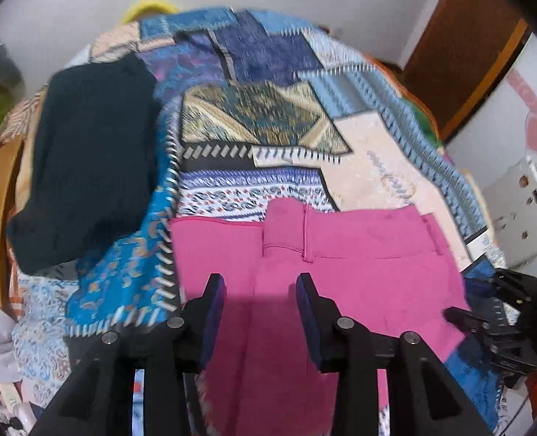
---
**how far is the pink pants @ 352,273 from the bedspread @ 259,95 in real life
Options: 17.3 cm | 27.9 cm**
27.9 cm

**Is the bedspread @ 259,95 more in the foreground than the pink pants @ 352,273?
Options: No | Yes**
No

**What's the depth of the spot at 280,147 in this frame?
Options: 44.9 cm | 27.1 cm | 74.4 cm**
27.1 cm

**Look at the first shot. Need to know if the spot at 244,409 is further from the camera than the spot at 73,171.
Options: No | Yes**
No

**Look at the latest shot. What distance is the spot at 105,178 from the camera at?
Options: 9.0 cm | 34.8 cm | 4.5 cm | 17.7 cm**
17.7 cm

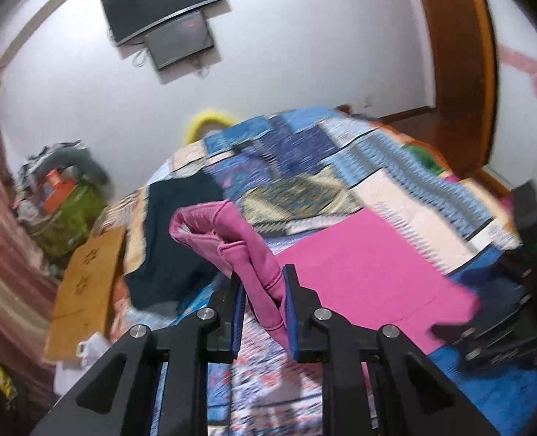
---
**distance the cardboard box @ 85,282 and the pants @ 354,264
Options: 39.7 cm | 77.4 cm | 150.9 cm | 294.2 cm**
77.4 cm

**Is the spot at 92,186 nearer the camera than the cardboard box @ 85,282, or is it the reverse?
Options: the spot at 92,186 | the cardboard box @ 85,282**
the cardboard box @ 85,282

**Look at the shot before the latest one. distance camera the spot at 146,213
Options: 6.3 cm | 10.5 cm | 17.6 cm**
17.6 cm

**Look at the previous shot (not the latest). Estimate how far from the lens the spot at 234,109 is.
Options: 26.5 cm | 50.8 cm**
26.5 cm

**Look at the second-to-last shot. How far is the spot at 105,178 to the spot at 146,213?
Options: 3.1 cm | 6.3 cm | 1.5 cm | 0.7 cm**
6.3 cm

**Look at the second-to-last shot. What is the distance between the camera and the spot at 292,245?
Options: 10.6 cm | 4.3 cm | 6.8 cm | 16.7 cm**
16.7 cm

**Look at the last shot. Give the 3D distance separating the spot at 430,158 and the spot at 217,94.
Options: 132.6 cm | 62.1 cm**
132.6 cm

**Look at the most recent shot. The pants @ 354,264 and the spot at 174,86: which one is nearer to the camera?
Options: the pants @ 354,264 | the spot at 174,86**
the pants @ 354,264

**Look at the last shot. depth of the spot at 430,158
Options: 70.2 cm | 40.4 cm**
40.4 cm

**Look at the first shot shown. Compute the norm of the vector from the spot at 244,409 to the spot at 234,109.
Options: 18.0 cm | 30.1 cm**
30.1 cm

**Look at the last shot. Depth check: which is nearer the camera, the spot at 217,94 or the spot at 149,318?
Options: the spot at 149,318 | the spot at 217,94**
the spot at 149,318

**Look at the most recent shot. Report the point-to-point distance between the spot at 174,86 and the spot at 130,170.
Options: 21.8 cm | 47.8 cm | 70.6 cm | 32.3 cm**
70.6 cm

